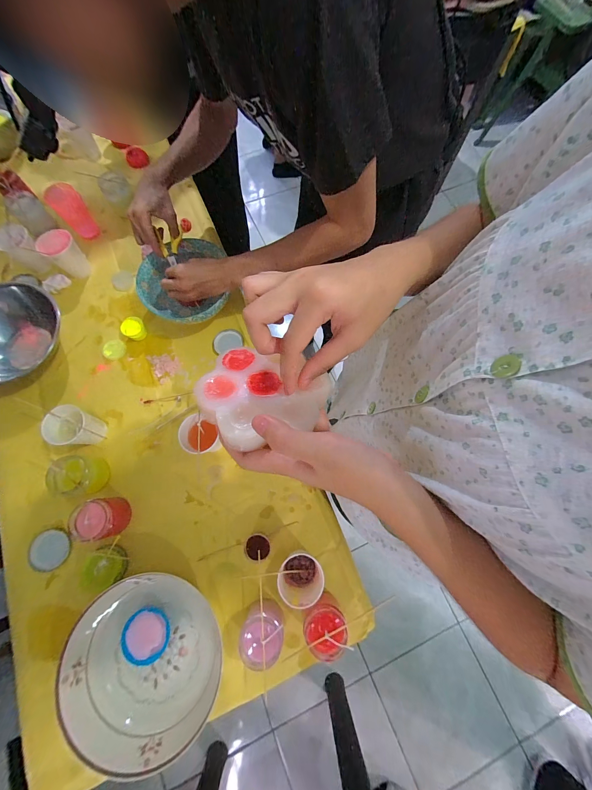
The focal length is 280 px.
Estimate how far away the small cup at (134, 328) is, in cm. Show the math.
Opposite edges: (119, 329), (145, 329)
Actual span ≈ 6.0 cm
Span in pixels = 145 − 119 = 26 px
Depth = focal length × actual span ÷ span in pixels = 280 × 6.0 ÷ 26 = 64.6 cm
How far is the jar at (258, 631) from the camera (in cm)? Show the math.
Opposite edges: (267, 599), (262, 670)
Actual span ≈ 11.3 cm
Span in pixels = √((267 − 262)² + (670 − 599)²) = 71 px
Depth = focal length × actual span ÷ span in pixels = 280 × 11.3 ÷ 71 = 44.6 cm
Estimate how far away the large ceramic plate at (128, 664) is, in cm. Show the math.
Opposite edges: (138, 574), (138, 779)
Actual span ≈ 32.5 cm
Span in pixels = 779 − 574 = 205 px
Depth = focal length × actual span ÷ span in pixels = 280 × 32.5 ÷ 205 = 44.4 cm
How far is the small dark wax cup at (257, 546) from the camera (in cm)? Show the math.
Opposite edges: (257, 533), (257, 562)
Actual span ≈ 5.1 cm
Span in pixels = 562 − 533 = 29 px
Depth = focal length × actual span ÷ span in pixels = 280 × 5.1 ÷ 29 = 49.2 cm
